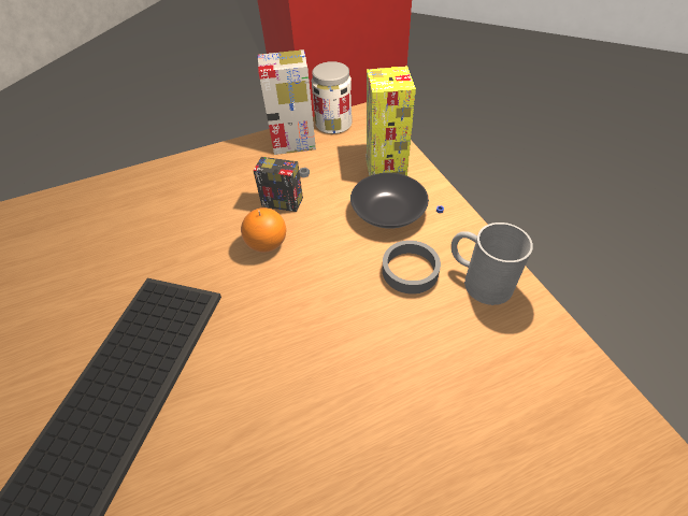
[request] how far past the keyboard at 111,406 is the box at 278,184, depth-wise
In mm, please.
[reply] 200
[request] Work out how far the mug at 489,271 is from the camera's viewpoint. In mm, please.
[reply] 623
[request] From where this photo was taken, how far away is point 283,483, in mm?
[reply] 527
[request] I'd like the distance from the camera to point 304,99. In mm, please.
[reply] 849
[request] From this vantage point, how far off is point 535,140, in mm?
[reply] 2181
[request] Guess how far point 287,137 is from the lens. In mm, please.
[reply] 906
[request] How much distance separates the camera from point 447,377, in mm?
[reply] 604
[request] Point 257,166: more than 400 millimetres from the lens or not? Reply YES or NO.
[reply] YES
